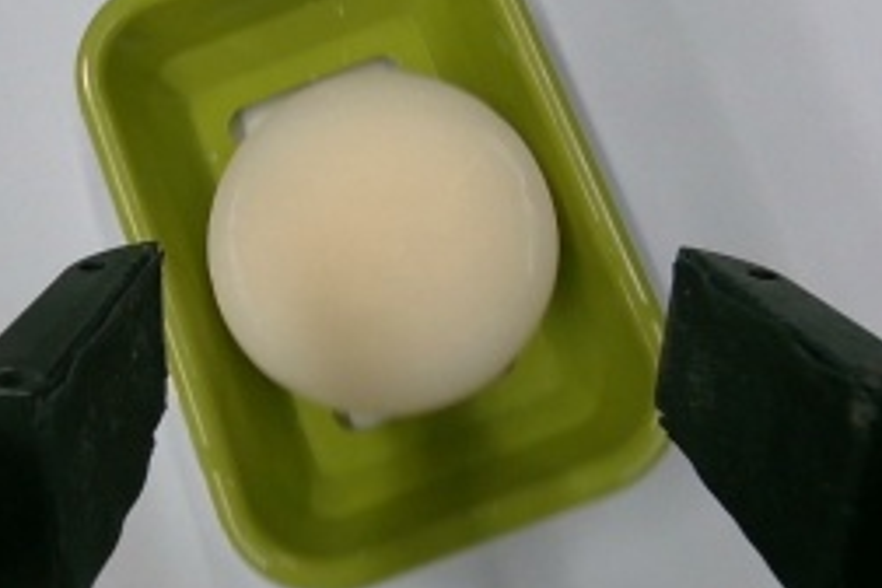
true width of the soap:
2.5 inches.
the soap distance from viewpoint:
5.4 inches.
